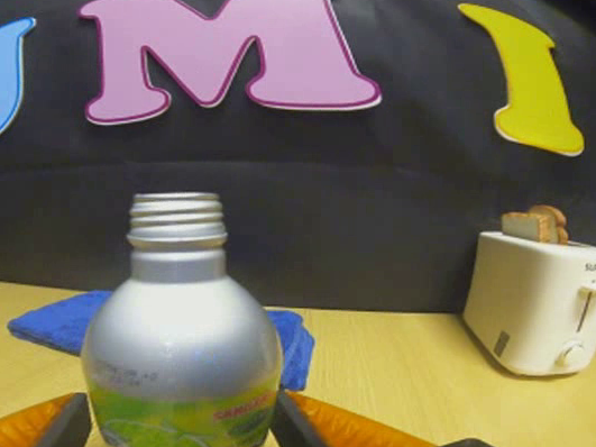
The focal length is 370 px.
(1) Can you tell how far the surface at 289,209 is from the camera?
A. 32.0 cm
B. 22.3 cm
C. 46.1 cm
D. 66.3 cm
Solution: C
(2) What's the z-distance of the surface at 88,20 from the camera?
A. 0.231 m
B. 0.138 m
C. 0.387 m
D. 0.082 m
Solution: C
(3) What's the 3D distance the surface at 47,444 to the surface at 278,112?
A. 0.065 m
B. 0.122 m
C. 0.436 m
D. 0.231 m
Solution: C
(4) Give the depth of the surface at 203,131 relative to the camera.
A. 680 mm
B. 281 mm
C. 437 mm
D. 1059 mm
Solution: C
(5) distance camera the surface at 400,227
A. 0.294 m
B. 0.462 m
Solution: B
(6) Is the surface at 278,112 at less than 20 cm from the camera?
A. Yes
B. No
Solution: B
